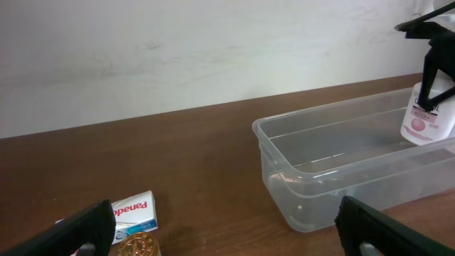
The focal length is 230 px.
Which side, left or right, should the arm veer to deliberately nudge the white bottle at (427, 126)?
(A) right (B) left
(A) right
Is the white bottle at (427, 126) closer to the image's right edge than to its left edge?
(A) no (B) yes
(B) yes
